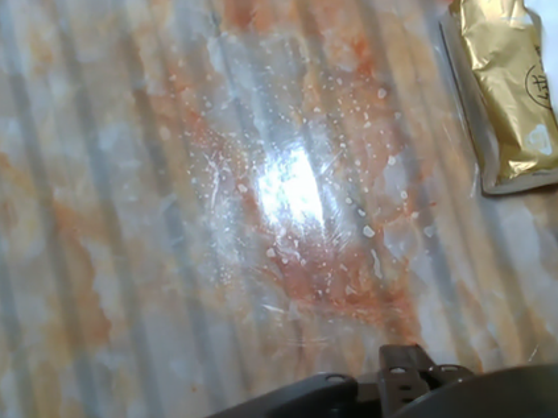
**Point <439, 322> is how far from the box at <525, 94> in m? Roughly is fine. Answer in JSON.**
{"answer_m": 0.17}

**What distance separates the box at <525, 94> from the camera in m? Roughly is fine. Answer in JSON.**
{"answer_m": 0.38}

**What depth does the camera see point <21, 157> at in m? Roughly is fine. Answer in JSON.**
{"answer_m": 0.46}

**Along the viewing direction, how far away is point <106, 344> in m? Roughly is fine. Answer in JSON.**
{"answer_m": 0.44}

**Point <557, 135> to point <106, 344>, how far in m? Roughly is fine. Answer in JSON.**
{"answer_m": 0.34}

